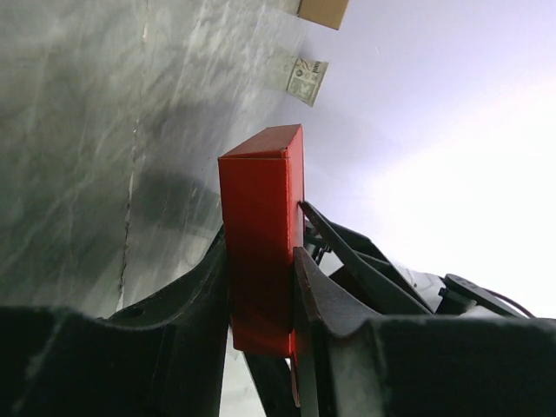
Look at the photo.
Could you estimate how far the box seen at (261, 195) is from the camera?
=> Looks like 0.118 m.
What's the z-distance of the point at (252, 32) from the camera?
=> Maybe 0.221 m.
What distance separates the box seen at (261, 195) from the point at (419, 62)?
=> roughly 0.663 m
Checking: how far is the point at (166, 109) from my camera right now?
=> Around 0.132 m.
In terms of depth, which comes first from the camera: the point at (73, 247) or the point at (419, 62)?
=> Going with the point at (73, 247).
